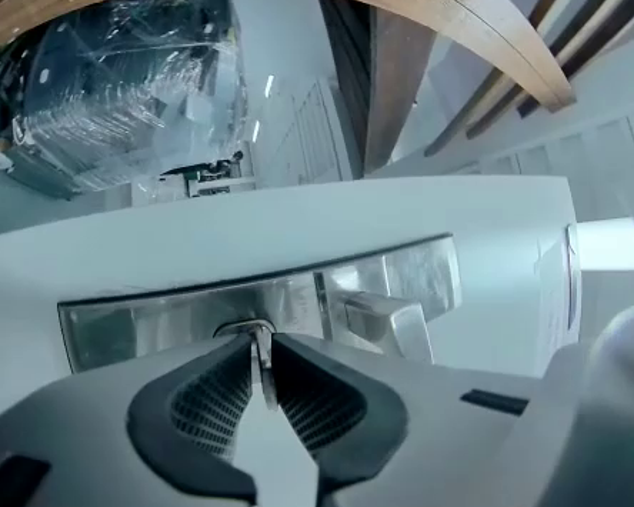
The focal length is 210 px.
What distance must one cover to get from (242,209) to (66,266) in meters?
0.13

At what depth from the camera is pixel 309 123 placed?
288.3cm

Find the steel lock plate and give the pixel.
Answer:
[149,324]

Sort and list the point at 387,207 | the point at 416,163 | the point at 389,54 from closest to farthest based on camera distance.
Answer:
the point at 387,207, the point at 389,54, the point at 416,163

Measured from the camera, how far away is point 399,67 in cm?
59.1

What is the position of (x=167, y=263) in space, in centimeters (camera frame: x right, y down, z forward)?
(-9.2, 0.8, 11.5)

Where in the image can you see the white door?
(20,282)

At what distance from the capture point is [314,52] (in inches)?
85.45

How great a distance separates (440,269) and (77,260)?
0.29 m

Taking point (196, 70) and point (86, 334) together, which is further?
point (196, 70)

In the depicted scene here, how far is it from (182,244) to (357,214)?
130 millimetres

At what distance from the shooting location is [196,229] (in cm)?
12.3

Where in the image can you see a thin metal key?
(264, 373)

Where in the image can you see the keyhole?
(246, 330)

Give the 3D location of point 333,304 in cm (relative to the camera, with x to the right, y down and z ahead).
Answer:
(1.2, 3.5, 14.8)

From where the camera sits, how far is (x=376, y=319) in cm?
11.5

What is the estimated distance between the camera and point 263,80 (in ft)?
8.29

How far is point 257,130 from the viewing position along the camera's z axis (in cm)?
360.0

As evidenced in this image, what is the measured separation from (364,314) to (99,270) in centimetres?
16.9

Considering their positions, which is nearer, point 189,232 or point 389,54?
point 189,232

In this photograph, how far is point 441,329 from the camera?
20.8 centimetres
